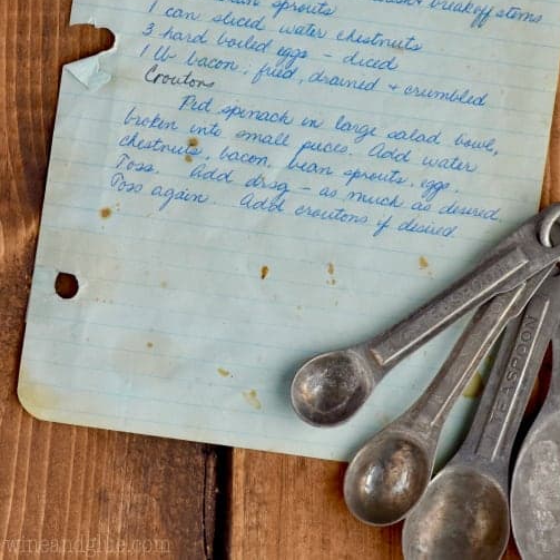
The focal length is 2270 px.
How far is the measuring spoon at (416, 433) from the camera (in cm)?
62.9
